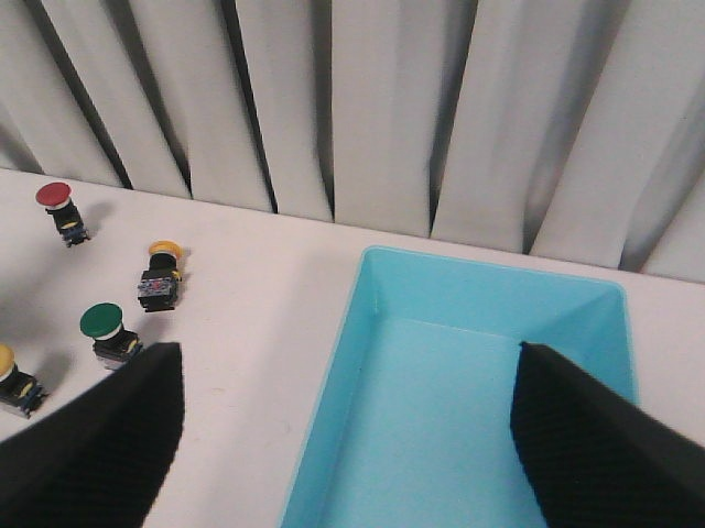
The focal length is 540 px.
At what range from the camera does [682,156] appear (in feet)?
1.705

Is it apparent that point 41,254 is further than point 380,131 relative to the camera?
Yes

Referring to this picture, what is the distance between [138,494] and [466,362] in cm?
48.9

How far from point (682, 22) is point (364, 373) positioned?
40.0 cm

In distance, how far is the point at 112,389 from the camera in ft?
0.294

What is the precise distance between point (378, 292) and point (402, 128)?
0.169 metres

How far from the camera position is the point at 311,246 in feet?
2.210

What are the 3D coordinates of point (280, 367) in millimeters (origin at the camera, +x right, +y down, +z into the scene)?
(-71, 120, 560)

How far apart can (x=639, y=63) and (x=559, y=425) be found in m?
0.437

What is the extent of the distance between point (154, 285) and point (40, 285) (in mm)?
155

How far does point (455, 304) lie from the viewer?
55.5cm

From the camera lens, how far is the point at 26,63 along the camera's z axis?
2.020ft

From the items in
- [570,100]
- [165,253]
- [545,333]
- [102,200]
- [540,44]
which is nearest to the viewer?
[540,44]

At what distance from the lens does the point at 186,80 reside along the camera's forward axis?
1.865 ft

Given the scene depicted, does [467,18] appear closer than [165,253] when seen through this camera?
Yes

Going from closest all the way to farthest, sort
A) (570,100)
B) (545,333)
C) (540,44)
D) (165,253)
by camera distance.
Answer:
(540,44)
(570,100)
(545,333)
(165,253)

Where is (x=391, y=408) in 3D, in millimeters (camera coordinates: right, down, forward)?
(41, 151, 520)

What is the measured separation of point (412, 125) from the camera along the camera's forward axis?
54.3cm

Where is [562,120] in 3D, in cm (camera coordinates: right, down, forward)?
(20.7, -12.7, 53.1)

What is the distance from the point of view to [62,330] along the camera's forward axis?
23.54 inches

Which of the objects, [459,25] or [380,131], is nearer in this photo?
[459,25]

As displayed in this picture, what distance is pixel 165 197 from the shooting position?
742 millimetres

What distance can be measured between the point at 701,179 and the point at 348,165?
1.142 ft
